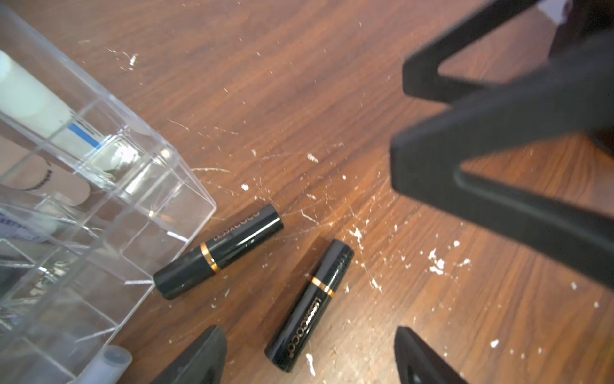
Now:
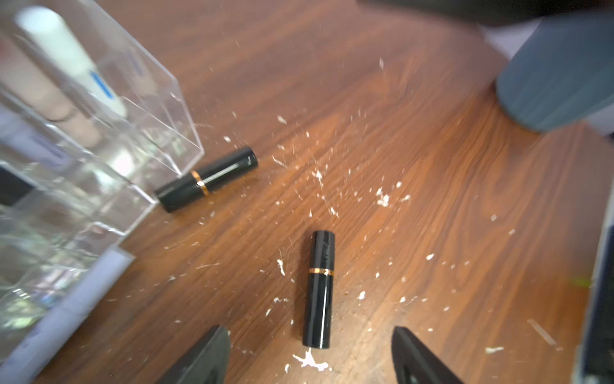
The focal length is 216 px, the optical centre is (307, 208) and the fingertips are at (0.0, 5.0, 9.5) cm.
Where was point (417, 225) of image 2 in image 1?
[479, 300]
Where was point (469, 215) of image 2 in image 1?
[544, 282]
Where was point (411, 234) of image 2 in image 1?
[471, 312]
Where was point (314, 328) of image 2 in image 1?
out of view
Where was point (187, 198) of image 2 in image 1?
[195, 281]
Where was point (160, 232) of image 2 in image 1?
[162, 320]
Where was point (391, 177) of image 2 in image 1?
[447, 234]
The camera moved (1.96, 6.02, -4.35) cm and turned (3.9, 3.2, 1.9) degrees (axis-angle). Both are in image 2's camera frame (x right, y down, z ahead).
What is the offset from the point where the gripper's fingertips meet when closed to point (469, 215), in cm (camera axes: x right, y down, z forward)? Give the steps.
Same point in image 1: (544, 282)
Lens distortion: small
Without the rotation = (544, 282) rotated by (-3.9, -3.2, -1.9) degrees = (526, 286)
Parallax in y = 286 - 215 = 71 px
Pixels from centre = 286 - 208 = 78 px
Depth = (focal length × move down - pixels from centre × move ahead) / parallax = (216 × 6.02 - 78 × (-4.35)) / 71 = (1300.32 - (-339.3)) / 71 = 1639.62 / 71 = 23.1 cm
Right of the camera ≈ 17.4 cm
Down from the camera ≈ 0.6 cm
From the fingertips = (right, down, depth) - fingertips = (17.4, 0.6, 23.1) - (0.0, 5.0, 9.5) = (17.4, -4.4, 13.6) cm
Between the fingers? no
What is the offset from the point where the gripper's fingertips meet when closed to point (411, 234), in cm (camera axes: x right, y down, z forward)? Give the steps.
Same point in image 1: (471, 312)
Lens distortion: small
Without the rotation = (471, 312) rotated by (-3.9, -3.2, -1.9) degrees = (461, 321)
Parallax in y = 321 - 234 = 87 px
Pixels from centre = 321 - 208 = 113 px
Depth = (focal length × move down - pixels from centre × move ahead) / parallax = (216 × 6.02 - 113 × (-4.35)) / 87 = (1300.32 - (-491.55)) / 87 = 1791.87 / 87 = 20.6 cm
Right of the camera ≈ 9.9 cm
Down from the camera ≈ 2.3 cm
From the fingertips = (right, down, depth) - fingertips = (9.9, 2.3, 20.6) - (0.0, 5.0, 9.5) = (9.9, -2.7, 11.1) cm
Between the fingers? no
